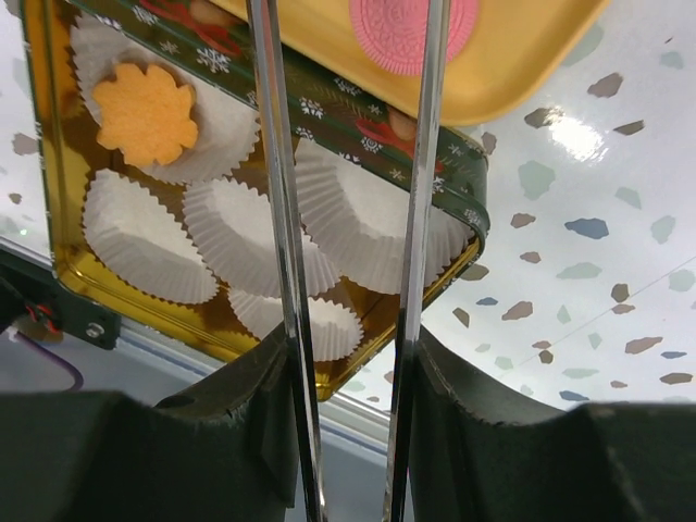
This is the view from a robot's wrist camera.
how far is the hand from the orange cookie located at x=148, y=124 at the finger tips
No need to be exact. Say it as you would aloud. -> thirteen centimetres
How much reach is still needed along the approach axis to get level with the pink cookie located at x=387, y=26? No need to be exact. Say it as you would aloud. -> eight centimetres
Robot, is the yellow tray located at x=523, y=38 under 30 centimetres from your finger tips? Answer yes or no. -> yes
